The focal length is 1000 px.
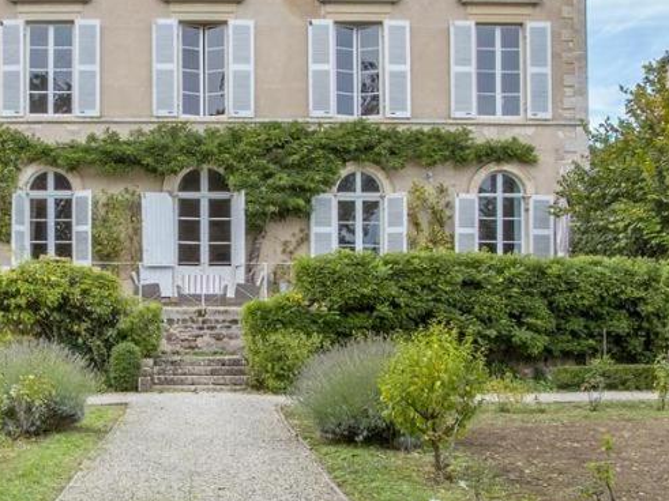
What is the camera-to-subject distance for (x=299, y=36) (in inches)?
761

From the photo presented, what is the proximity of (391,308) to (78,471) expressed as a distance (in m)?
7.07

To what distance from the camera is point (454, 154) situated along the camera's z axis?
19.3 meters

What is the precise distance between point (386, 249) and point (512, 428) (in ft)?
30.1

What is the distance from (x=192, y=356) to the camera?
1420cm

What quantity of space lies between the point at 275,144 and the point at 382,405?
427 inches

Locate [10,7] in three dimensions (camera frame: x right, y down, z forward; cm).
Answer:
(-619, -467, 1850)

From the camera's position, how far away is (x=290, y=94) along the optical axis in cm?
1921

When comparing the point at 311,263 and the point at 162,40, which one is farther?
the point at 162,40

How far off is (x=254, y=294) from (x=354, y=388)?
9.25 m

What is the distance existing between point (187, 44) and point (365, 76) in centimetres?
349

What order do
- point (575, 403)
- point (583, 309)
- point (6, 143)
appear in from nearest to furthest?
point (575, 403) → point (583, 309) → point (6, 143)

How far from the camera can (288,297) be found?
13547 mm

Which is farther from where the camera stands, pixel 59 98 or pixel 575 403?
pixel 59 98

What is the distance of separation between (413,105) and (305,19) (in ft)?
8.61

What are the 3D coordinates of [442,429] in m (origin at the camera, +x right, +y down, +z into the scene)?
(0.74, 1.28, 7.39)

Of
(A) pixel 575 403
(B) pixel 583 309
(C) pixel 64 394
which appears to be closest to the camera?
(C) pixel 64 394

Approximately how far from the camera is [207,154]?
729 inches

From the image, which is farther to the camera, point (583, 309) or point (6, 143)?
point (6, 143)

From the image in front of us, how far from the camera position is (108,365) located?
13.1 m

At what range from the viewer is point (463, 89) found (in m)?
19.7

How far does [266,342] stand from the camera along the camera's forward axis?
1317 cm

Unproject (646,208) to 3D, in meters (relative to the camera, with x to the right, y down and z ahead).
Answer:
(4.53, -0.62, 15.84)
